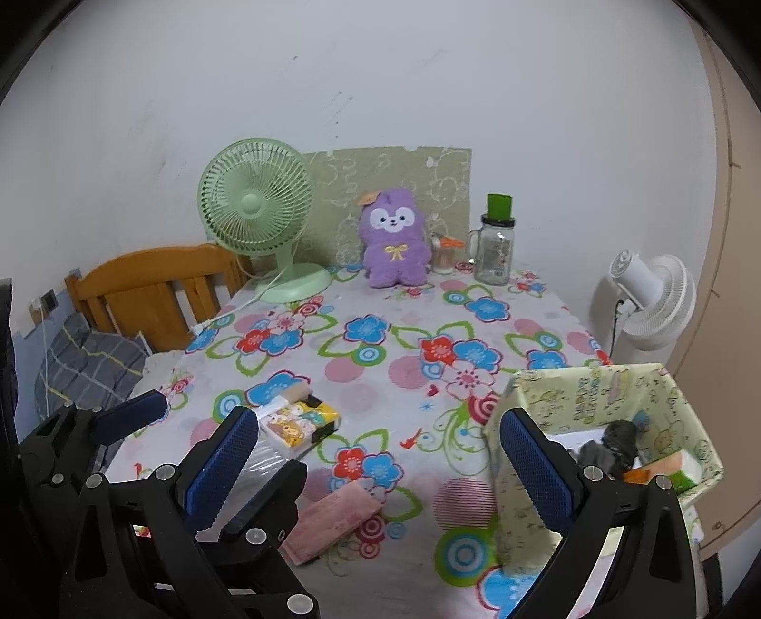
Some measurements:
Q: After rotating the image 180 degrees, does the green lid seen at (498, 203) appear to the left of the green desk fan seen at (257, 187)? Answer in JSON.
A: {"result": "yes"}
Q: Nudge the purple plush toy seen at (392, 226) a little leftward in the picture: are the green desk fan seen at (257, 187) and the purple plush toy seen at (392, 226) then further apart or closer together? Answer in JSON.
A: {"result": "closer together"}
